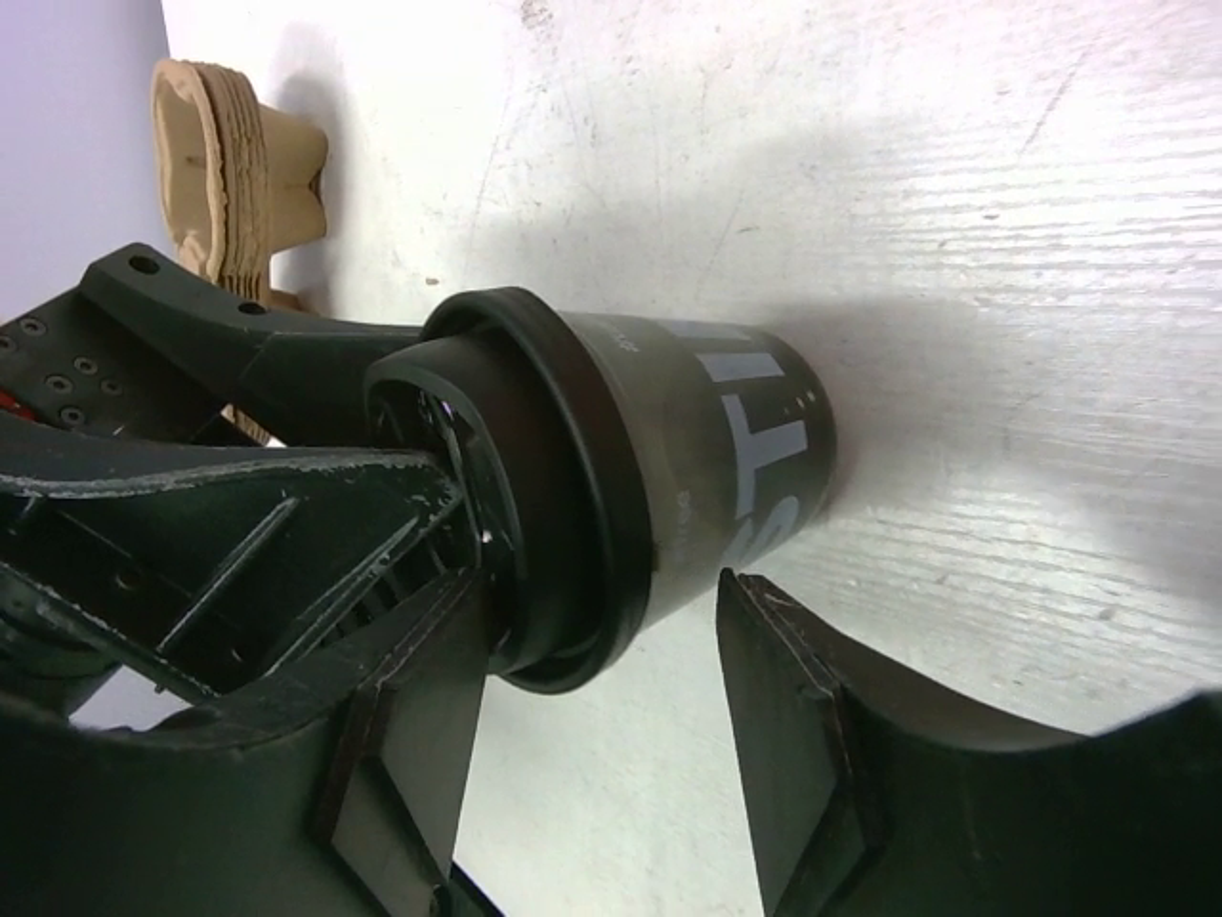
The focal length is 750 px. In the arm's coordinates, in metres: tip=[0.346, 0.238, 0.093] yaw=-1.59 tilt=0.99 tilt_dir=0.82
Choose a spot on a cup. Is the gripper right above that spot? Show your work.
Cup: pixel (707, 461)
Where the gripper would land: (592, 550)
Error right in the picture ≈ 0.007 m
Error up in the picture ≈ 0.015 m
Picture right, in the arm's axes = (cos(yaw), sin(yaw)) = (cos(-1.59), sin(-1.59)) = (-0.019, -1.000)
Picture up, in the arm's axes = (-sin(yaw), cos(yaw)) = (1.000, -0.019)
Move = error right * picture right + error up * picture up = 0.007 * (-0.019, -1.000) + 0.015 * (1.000, -0.019) = (0.015, -0.007) m
Target = tip + move = (0.346, 0.238) + (0.015, -0.007) = (0.361, 0.231) m
Length of the move = sqrt(0.015^2 + (-0.007)^2) = 0.017 m
Lined up (within 0.02 m)? 0.017 < 0.02, so yes
